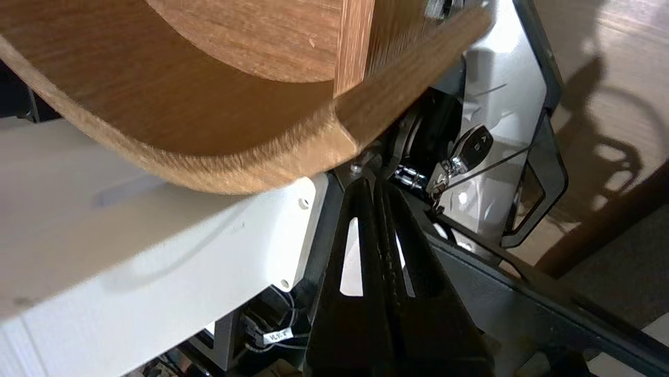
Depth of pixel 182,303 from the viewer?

22.1 centimetres

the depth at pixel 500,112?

40.8 centimetres

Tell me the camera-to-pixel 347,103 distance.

10.8 centimetres

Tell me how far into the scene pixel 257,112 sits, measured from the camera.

21.4 centimetres

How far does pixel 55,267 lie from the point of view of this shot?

15.3 centimetres

